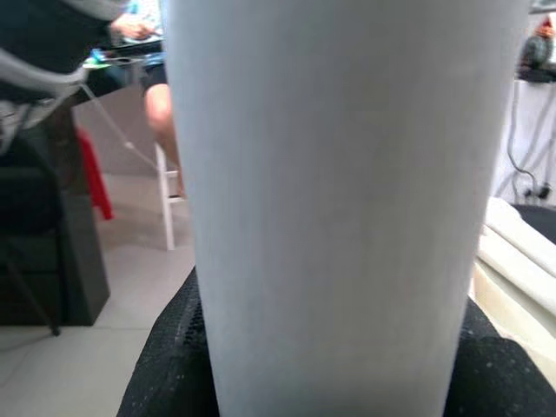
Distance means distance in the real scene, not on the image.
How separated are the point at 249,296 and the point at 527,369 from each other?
0.168 feet

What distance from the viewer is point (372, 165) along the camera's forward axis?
0.151 ft

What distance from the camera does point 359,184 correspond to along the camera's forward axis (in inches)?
1.85

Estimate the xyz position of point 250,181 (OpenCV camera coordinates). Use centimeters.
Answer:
(-0.4, -0.3, 4.9)

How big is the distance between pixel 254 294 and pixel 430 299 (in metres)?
0.028

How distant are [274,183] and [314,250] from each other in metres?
0.011

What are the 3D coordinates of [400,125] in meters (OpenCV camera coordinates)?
(0.015, -0.010, 0.045)

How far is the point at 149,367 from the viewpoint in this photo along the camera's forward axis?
0.060 meters

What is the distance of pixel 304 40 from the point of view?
42mm

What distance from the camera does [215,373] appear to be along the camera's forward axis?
0.061 m

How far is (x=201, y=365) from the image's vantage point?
0.061m

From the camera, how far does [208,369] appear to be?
62mm

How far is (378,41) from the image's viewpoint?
1.62 inches

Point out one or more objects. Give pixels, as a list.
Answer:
- white chair leg (165, 200)
